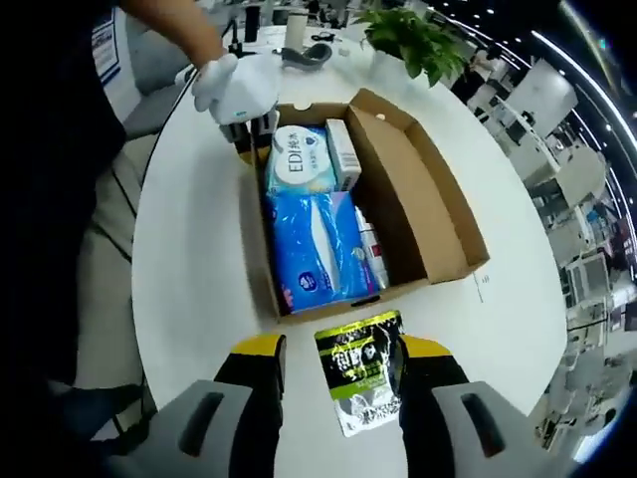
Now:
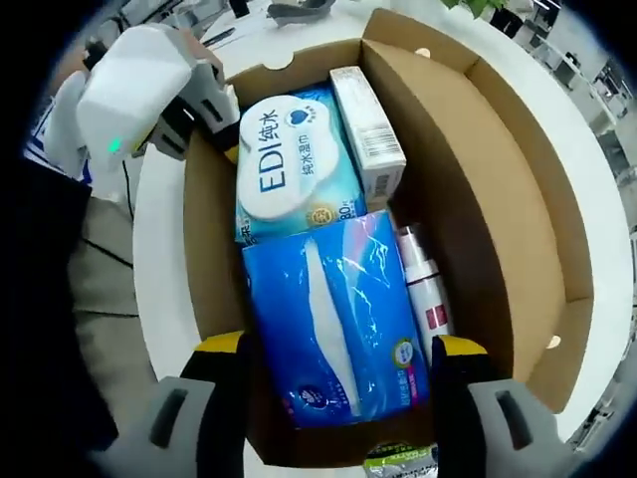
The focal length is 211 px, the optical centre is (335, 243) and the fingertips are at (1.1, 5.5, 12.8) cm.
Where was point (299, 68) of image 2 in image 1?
[311, 112]
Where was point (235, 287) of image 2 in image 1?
[262, 217]
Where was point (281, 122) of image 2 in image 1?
[300, 141]
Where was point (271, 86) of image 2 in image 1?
[293, 118]
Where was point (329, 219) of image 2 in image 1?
[321, 191]
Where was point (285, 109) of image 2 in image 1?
[301, 134]
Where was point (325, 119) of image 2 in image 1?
[323, 145]
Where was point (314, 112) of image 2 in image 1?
[317, 140]
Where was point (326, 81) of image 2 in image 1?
[323, 124]
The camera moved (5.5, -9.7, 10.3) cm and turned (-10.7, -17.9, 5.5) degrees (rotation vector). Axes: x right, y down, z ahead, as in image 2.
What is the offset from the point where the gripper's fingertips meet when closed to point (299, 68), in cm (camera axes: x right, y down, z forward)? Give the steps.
Match in image 1: (311, 112)
Lens distortion: noticeable, but triangulation still works here
Without the rotation = (311, 112) rotated by (10.7, 17.9, -5.5) degrees = (362, 49)
Disparity in x = 362 - 299 = 63 px
Pixels from centre = 362 - 335 = 27 px
Depth = (focal length × move right - pixels from centre × move ahead) / disparity = (211 × 5.5 - 27 × 10.3) / 63 = (1160.5 - 278.1) / 63 = 882.4 / 63 = 14.0 cm
Right of the camera ≈ -3.3 cm
Down from the camera ≈ -16.0 cm
Offset = (right, down, depth) - fingertips = (-3.3, -16.0, 14.0) - (1.1, 5.5, 12.8) = (-4.4, -21.5, 1.2) cm
Between the fingers? no
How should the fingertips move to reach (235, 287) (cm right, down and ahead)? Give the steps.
Match in image 1: (262, 217)
Lens distortion: small
Without the rotation = (262, 217) rotated by (10.7, 17.9, -5.5) degrees = (325, 182)
Disparity in y = 182 - 287 = -105 px
Pixels from centre = 182 - 243 = -61 px
Depth = (focal length × move down - pixels from centre × move ahead) / disparity = (211 × (-9.7) - (-61) × 10.3) / (-105) = (-2046.7 - (-628.3)) / (-105) = -1418.4 / (-105) = 13.5 cm
Right of the camera ≈ -7.1 cm
Down from the camera ≈ 3.1 cm
Offset = (right, down, depth) - fingertips = (-7.1, 3.1, 13.5) - (1.1, 5.5, 12.8) = (-8.2, -2.4, 0.7) cm
Between the fingers? no
